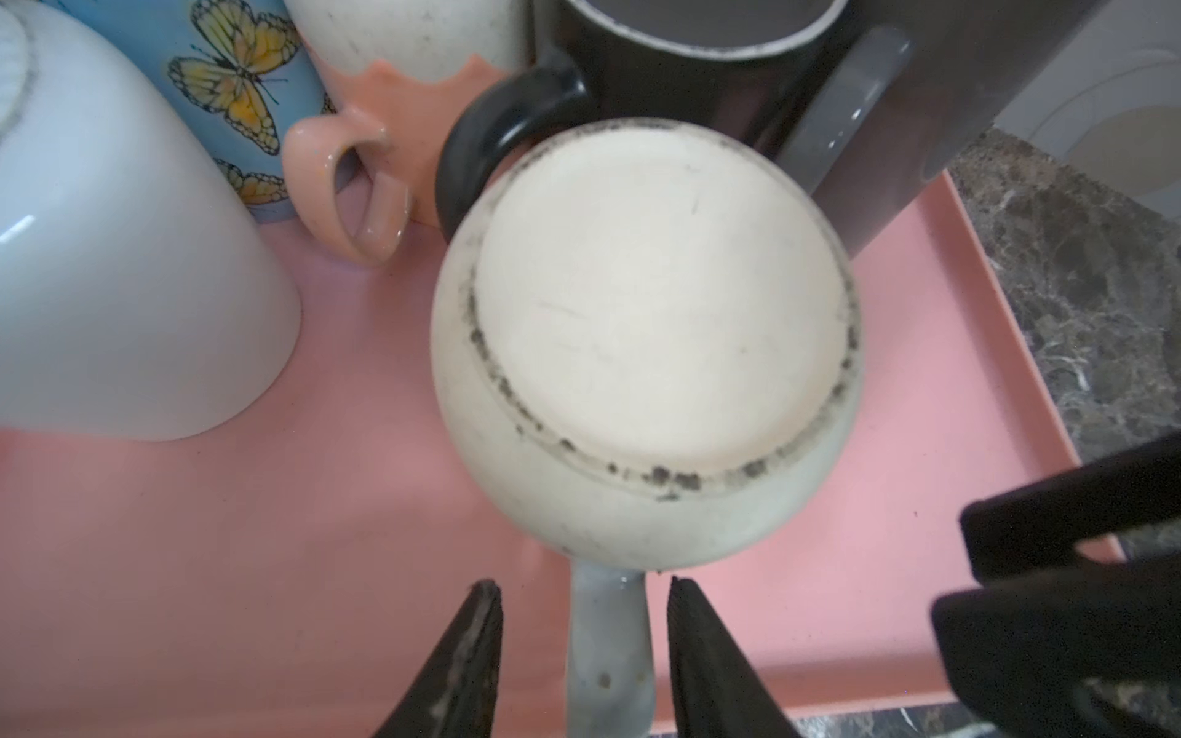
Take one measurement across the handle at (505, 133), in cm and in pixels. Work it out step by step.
Physical span ≈ 4.5 cm
Edges: (436, 192), (579, 71)
Span in the image = √((579 − 436)² + (192 − 71)²) = 187 px
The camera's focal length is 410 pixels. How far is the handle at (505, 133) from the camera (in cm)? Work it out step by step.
Depth = focal length × physical span ÷ span in the image = 410 × 4.5 ÷ 187 = 9.9 cm
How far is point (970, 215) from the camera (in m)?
0.210
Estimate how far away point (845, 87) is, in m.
0.106
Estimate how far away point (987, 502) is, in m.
0.081
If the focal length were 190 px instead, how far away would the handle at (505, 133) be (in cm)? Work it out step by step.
Depth = focal length × physical span ÷ span in the image = 190 × 4.5 ÷ 187 = 4.6 cm
